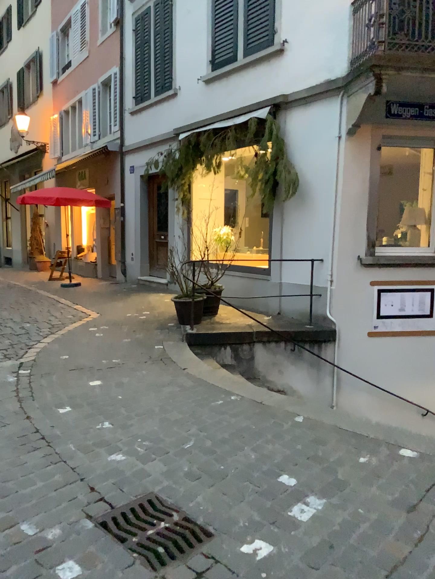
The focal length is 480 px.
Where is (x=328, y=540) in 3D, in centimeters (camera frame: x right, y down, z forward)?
(51, 117, 217)

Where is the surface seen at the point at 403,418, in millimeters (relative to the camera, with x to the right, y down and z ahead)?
(1291, 937, 3316)

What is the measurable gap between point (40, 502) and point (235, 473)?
3.42 ft

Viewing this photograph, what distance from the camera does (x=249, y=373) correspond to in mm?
4473

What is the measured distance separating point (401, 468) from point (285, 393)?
131 centimetres

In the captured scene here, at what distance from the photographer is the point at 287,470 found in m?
2.74

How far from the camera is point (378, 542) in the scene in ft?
7.00

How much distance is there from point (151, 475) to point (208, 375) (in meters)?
1.75

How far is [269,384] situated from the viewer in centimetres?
418

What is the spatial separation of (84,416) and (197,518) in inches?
55.9

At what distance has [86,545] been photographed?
2.13 m

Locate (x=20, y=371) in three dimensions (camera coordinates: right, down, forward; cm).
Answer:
(-182, 82, 445)

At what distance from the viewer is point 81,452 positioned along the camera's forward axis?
294 centimetres

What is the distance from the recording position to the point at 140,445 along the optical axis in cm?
304

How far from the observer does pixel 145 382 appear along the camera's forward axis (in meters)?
4.20

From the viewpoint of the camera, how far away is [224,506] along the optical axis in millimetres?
2438
